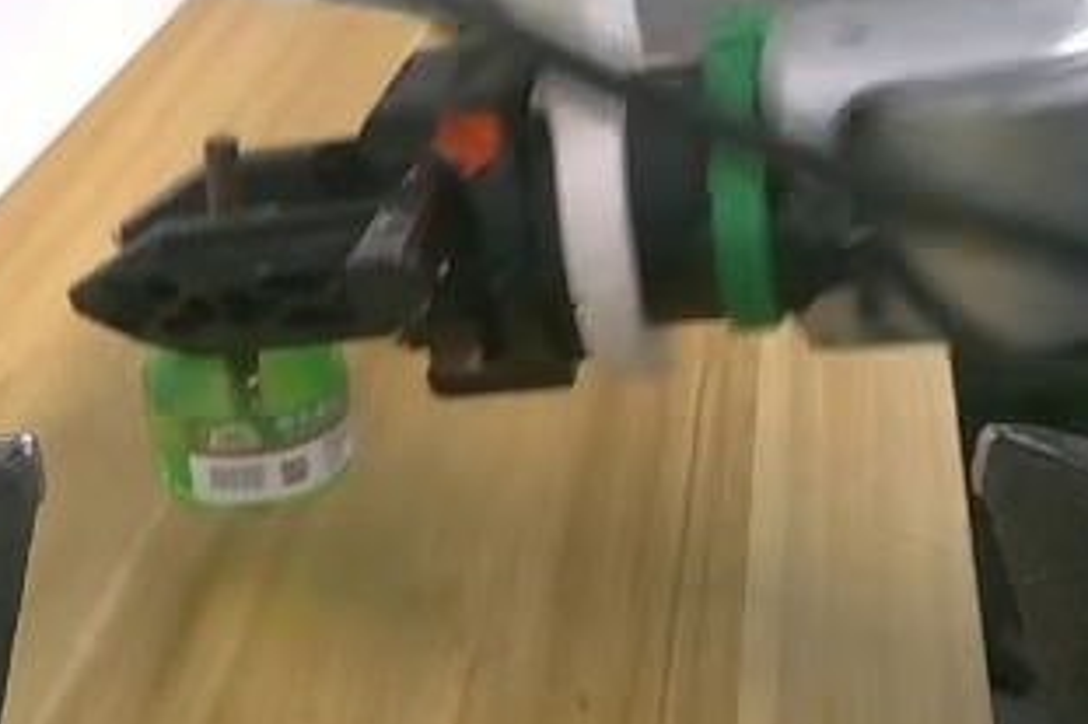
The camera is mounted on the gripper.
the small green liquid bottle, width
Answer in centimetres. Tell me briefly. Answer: 4.0 cm
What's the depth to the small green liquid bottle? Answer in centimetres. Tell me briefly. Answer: Roughly 27.3 cm from the viewpoint.
